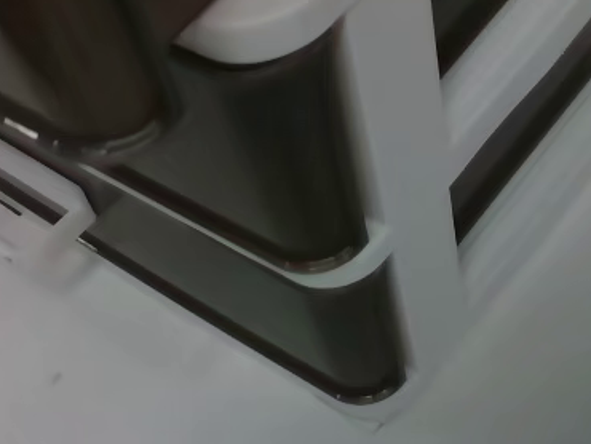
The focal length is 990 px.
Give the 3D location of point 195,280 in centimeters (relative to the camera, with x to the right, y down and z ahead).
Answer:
(-3.6, 2.1, 35.2)

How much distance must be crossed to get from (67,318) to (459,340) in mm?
161

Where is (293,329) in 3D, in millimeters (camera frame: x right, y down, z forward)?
(-1, 36, 328)

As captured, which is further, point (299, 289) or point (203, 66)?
point (299, 289)

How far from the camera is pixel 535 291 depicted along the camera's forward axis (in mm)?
374

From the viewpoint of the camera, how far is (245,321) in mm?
360

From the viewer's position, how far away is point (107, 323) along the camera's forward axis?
1.322 ft

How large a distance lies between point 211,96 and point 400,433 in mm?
180

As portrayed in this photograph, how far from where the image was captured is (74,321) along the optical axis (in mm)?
407

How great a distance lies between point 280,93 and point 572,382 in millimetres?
192

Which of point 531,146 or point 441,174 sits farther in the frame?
point 531,146

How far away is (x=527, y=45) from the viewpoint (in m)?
0.295

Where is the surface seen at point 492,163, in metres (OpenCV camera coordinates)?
(0.071, -0.021, 0.365)

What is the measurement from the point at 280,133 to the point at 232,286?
11.3 cm

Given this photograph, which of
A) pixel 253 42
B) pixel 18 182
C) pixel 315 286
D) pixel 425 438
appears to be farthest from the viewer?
pixel 18 182

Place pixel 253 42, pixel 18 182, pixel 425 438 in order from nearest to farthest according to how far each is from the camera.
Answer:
pixel 253 42 < pixel 425 438 < pixel 18 182

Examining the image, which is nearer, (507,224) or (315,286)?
(315,286)

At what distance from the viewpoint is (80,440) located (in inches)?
14.80

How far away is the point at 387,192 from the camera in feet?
0.864

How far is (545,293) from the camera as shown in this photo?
373 mm

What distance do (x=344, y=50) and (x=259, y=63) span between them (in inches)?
0.86

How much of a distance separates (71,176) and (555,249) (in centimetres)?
18.2

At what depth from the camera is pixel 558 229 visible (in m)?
0.385
